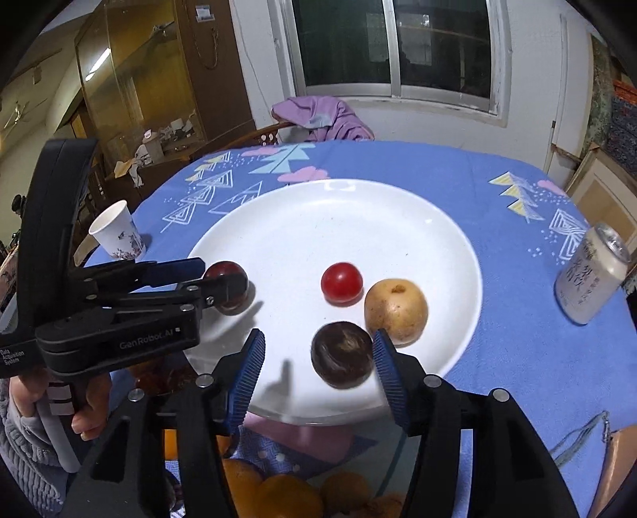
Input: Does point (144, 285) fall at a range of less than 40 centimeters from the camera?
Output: Yes.
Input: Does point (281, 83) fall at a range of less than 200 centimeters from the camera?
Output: Yes.
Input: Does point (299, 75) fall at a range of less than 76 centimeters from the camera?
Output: No.
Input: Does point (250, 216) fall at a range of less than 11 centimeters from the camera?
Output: No.
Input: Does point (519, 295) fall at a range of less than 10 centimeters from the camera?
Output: No.
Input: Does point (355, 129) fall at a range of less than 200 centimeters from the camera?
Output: Yes.
